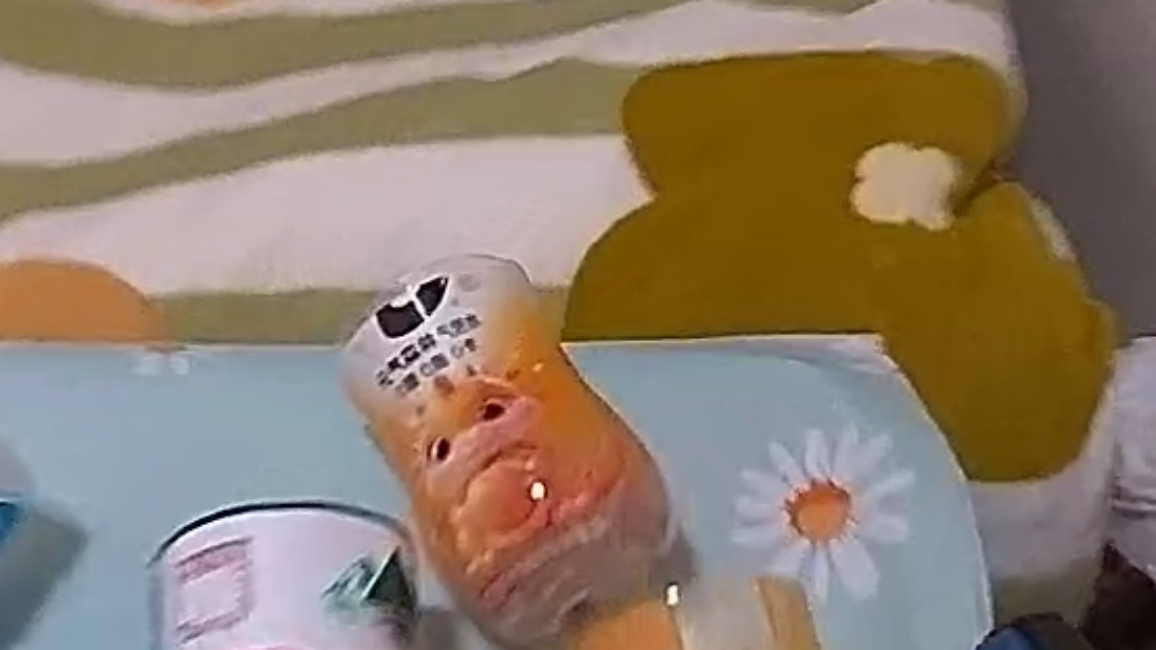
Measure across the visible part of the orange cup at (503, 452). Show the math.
Actual span ~ 5.4 cm
Edge pixels: (410, 513), (598, 391)
Span in the image = sqrt((598 - 410)**2 + (513 - 391)**2) = 224 px
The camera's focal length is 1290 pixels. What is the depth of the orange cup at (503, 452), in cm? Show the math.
Distance from the camera = focal length * actual span / span in the image = 1290 * 5.4 / 224 = 31.1 cm
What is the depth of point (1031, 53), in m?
0.934
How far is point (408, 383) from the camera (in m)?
0.317
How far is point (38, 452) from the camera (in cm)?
36.5
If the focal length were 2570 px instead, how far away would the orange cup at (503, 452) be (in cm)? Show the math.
Distance from the camera = focal length * actual span / span in the image = 2570 * 5.4 / 224 = 62.0 cm
